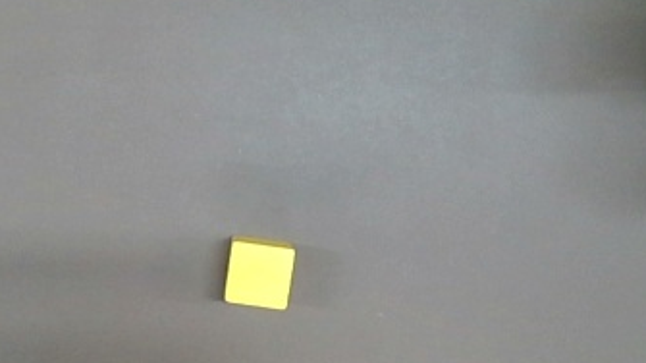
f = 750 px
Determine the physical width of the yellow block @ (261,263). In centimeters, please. 5.0 centimeters
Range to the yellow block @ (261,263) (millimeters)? 589 millimeters
